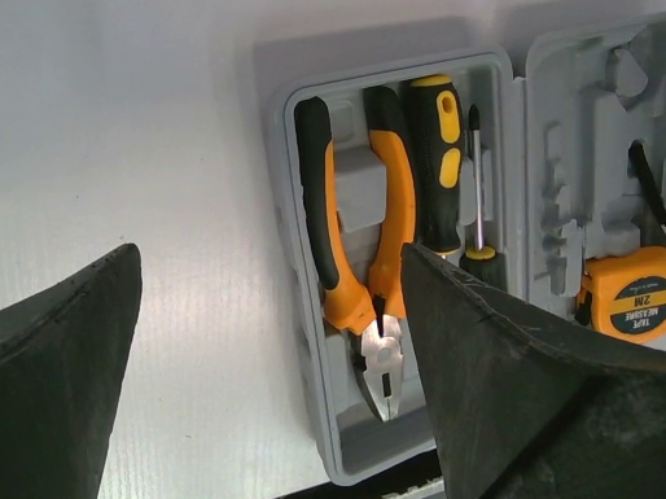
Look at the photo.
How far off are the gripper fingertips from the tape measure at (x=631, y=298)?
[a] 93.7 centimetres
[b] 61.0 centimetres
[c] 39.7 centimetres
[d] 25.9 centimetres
d
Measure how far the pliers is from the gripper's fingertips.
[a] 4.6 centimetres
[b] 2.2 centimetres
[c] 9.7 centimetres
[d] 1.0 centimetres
c
